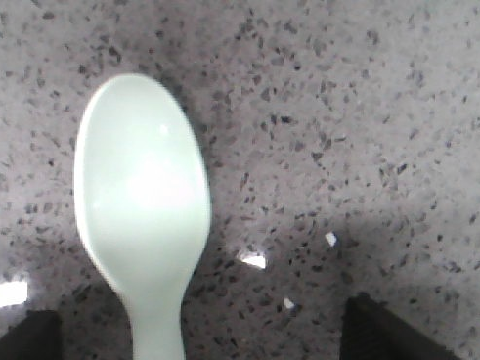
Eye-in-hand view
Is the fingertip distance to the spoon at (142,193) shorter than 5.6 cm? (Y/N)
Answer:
Y.
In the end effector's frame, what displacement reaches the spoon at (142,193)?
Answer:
Left 1.4 cm, then up 3.5 cm, then forward 0.7 cm.
